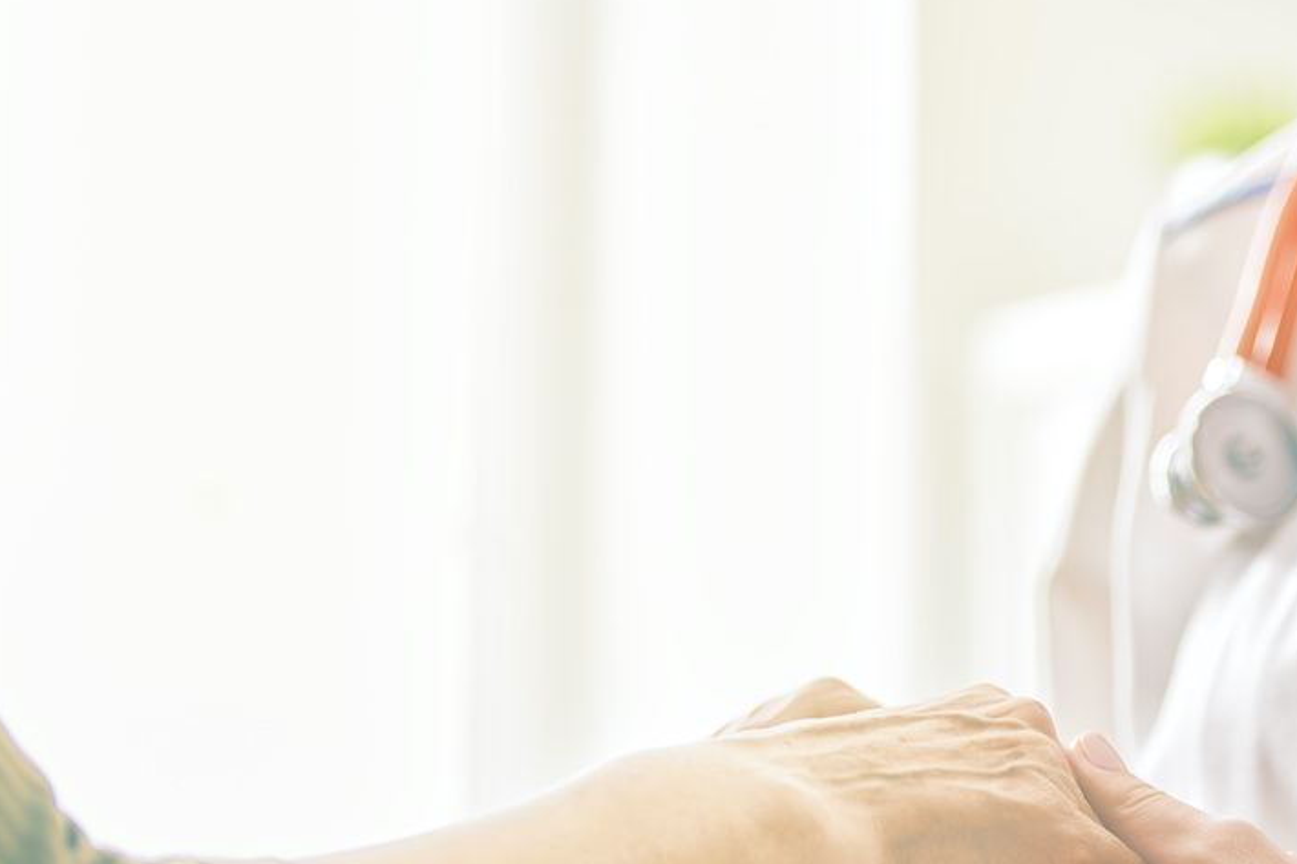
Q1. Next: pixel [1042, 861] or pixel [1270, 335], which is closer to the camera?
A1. pixel [1042, 861]

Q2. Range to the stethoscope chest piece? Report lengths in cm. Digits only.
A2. 93.7

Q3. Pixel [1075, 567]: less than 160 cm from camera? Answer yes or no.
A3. yes

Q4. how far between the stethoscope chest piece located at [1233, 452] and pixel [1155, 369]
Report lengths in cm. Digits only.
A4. 9.1

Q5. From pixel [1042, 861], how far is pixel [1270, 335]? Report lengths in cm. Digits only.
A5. 22.7

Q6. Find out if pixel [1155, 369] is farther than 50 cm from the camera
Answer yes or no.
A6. yes

